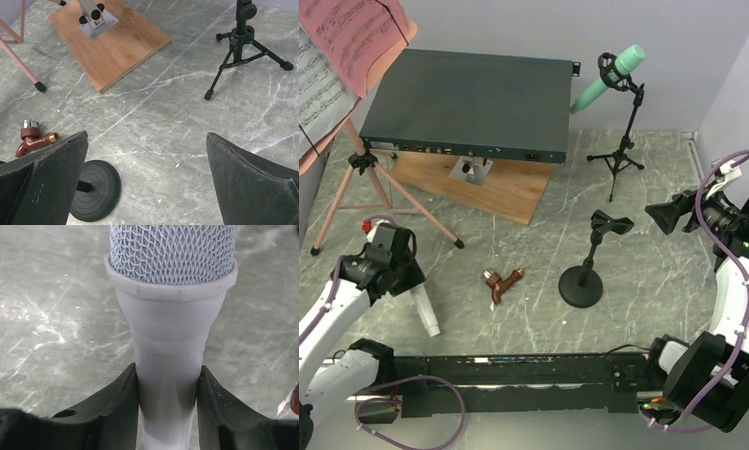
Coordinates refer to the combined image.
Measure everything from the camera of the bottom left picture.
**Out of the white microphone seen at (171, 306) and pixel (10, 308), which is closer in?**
the white microphone seen at (171, 306)

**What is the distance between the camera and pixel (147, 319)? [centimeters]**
~8.7 centimeters

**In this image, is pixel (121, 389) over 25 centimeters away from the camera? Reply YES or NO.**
NO

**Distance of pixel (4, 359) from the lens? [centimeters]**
~21.1 centimeters

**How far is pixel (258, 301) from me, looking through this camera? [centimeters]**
~21.4 centimeters

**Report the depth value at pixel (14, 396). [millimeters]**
~224 millimeters

